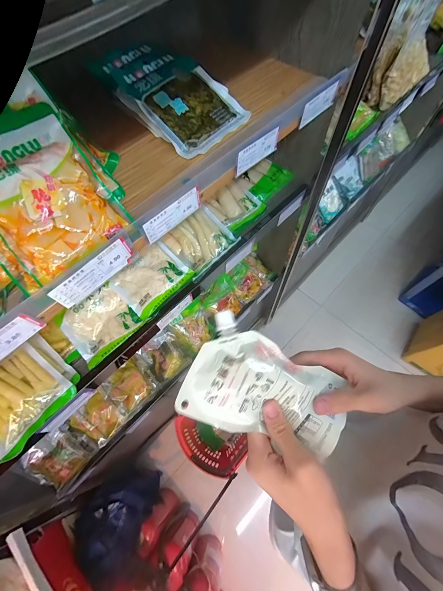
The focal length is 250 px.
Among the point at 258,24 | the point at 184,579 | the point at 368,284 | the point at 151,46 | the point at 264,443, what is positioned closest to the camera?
the point at 264,443

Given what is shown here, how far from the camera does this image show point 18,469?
2.433 feet

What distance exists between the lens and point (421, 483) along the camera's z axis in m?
0.238

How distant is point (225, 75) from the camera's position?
63.1 cm

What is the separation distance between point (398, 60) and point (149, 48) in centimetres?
71.3

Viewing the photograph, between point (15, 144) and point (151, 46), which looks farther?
point (151, 46)

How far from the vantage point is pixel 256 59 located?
0.570 meters

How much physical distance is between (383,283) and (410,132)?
0.884 meters

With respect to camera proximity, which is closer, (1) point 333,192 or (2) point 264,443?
(2) point 264,443

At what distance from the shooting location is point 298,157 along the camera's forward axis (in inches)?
25.90

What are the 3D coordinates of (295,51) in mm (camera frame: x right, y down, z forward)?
(143, -467, 484)

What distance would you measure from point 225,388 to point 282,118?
403mm

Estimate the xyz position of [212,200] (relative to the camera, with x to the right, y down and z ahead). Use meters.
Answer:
(-0.022, -0.233, 0.620)

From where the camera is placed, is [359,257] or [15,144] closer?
[15,144]

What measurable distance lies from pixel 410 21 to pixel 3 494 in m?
1.721

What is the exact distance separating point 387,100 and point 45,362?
1146 mm

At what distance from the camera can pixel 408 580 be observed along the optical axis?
22.4 centimetres

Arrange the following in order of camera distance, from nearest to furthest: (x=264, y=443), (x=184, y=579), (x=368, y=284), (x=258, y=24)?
(x=264, y=443), (x=258, y=24), (x=184, y=579), (x=368, y=284)

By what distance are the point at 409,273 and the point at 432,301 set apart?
0.959 feet

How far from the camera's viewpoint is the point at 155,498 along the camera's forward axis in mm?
969

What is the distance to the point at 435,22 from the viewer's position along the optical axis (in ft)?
3.121

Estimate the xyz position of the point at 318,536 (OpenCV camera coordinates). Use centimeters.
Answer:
(8.8, 21.9, 23.0)

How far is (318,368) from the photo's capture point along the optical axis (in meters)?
0.288
